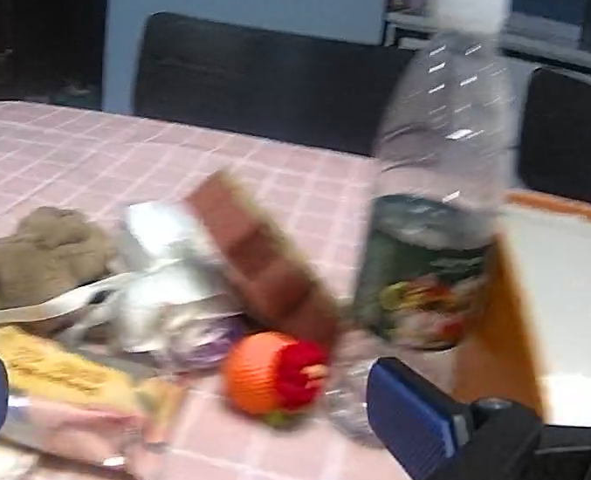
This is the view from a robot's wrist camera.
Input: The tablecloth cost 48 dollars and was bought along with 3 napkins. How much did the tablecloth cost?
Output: The tablecloth cost 48 dollars.
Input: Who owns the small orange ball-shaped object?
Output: Can't tell from the photo.
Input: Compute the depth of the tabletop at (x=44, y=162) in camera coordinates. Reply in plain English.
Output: The estimated depth of the tabletop at (x=44, y=162) from the camera is 61.3 cm.
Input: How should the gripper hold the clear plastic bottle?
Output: Gently, without crushing it.
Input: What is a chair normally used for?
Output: Sitting on.
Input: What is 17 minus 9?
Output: It is 8.
